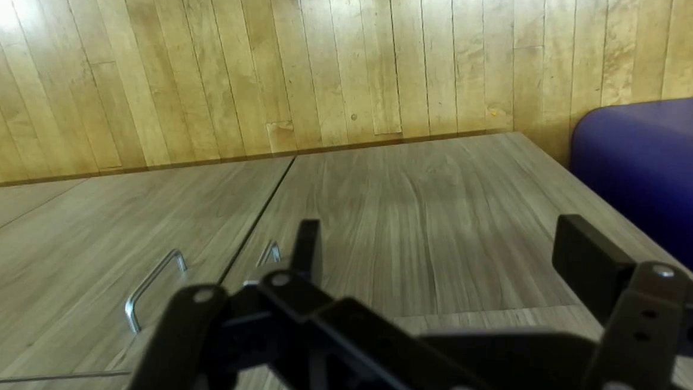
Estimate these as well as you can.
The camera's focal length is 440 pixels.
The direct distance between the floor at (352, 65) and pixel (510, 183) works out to 43.4 cm.
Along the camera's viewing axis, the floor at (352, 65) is 87.9 cm out.
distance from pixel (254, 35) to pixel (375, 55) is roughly 24.5 cm
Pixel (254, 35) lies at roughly 87.1 cm from the camera.
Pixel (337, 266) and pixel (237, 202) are 26.8 cm apart.
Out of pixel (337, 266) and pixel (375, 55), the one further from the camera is pixel (375, 55).
